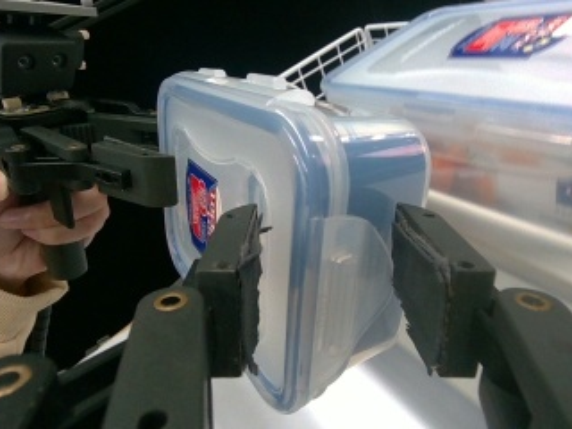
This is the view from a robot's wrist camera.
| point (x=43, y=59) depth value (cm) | 21.7 |
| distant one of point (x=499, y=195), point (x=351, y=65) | point (x=351, y=65) |
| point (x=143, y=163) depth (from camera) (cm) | 16.4 |
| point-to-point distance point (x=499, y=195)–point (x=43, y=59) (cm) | 25.1 |
